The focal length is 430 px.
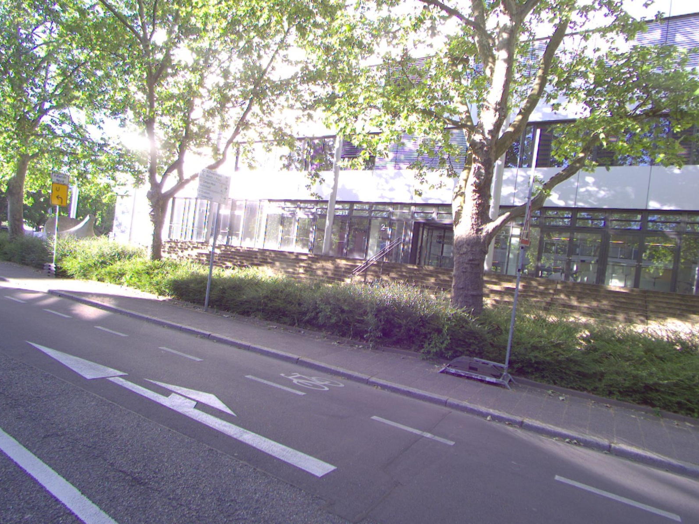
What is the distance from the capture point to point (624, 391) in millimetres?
6837

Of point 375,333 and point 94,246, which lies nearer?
point 375,333

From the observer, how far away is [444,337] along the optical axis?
823cm

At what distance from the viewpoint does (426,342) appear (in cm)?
849

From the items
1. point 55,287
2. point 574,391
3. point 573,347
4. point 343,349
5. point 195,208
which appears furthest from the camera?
point 195,208

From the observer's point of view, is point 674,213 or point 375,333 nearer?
point 375,333

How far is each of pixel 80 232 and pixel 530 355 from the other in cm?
1785

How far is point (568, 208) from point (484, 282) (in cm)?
1271

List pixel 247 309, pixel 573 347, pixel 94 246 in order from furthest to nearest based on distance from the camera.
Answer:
pixel 94 246, pixel 247 309, pixel 573 347

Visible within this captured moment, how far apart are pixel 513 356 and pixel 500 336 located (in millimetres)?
449

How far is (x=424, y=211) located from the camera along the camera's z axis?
90.2ft

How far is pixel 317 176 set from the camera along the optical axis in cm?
1290

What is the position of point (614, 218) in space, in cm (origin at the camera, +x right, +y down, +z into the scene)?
(1224, -190, 2042)

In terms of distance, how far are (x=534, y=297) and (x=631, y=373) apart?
7.80 meters

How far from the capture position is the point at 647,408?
6.61 metres

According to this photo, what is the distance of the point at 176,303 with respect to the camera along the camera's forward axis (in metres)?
11.9

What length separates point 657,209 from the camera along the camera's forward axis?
57.3 feet

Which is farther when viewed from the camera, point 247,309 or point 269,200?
point 269,200

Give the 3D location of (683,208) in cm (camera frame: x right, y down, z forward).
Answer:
(1282, -198, 1707)

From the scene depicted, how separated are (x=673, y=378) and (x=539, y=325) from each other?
2194 mm

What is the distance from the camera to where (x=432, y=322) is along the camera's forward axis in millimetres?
8633

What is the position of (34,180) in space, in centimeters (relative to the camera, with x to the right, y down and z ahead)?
(-1519, -378, 2041)

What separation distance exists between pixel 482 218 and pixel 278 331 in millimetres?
4978
